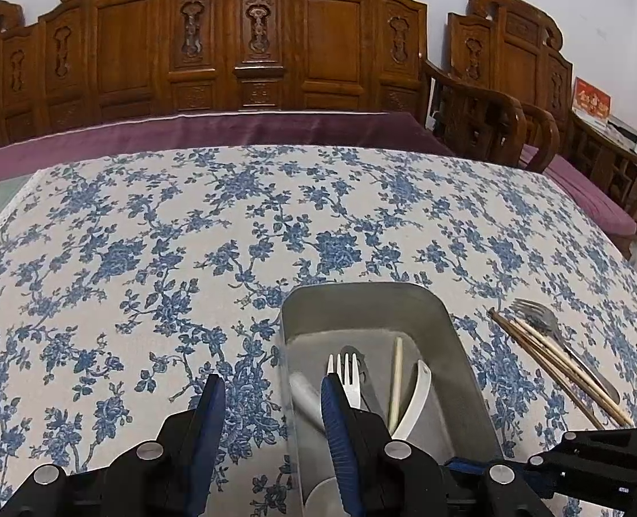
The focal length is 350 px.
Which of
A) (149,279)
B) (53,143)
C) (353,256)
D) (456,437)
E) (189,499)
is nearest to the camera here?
(189,499)

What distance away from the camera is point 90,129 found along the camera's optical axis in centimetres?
93.5

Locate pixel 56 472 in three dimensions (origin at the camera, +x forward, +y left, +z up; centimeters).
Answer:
(5.5, 6.2, -5.1)

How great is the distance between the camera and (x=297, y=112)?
1.066 metres

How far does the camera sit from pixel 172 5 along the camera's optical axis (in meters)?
0.885

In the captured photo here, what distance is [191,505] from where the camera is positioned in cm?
6.2

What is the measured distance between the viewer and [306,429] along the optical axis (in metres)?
0.217

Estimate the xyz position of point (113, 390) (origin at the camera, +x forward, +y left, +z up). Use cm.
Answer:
(21.7, 15.1, -9.7)

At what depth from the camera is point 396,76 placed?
112.6cm

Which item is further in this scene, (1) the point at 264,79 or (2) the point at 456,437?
(1) the point at 264,79

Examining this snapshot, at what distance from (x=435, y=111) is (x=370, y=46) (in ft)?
1.038

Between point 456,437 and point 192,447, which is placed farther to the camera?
point 456,437

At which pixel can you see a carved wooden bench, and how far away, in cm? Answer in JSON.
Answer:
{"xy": [218, 39], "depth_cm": 97.5}

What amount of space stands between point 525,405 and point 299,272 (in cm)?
24.6

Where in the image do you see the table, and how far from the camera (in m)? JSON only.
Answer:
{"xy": [138, 273], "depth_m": 0.313}

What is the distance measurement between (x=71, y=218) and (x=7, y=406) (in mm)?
270

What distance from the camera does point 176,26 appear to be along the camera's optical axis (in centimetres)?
92.3

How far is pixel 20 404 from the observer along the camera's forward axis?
0.610 ft

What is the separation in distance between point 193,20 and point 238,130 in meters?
0.481
